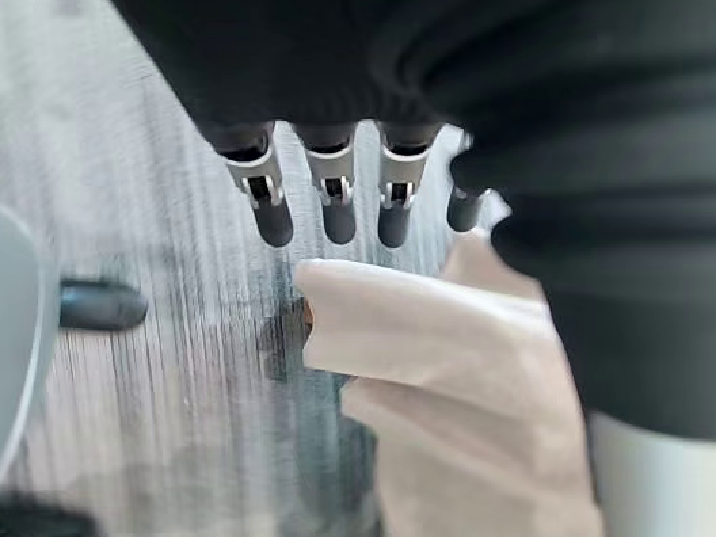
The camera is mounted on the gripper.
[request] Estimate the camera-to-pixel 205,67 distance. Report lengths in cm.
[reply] around 7.7 centimeters
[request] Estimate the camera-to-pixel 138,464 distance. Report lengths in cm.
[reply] around 54.0 centimeters
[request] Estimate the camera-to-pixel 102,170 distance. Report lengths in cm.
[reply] around 50.3 centimeters
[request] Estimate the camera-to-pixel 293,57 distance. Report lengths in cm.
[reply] around 7.4 centimeters
